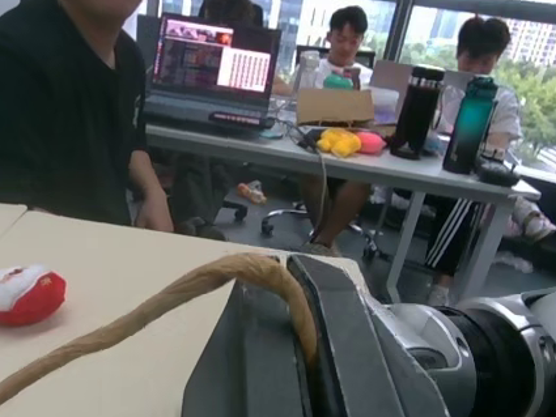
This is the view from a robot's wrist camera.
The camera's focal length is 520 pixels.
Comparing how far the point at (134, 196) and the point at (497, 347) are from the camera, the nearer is the point at (497, 347).
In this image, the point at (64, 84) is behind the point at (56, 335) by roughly 36.2 centimetres.
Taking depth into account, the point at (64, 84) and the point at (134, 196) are 29.5 centimetres apart.
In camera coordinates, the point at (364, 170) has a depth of 110.0 centimetres.
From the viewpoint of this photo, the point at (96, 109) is 86.2 centimetres away.
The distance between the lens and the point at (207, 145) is 113.2 centimetres.
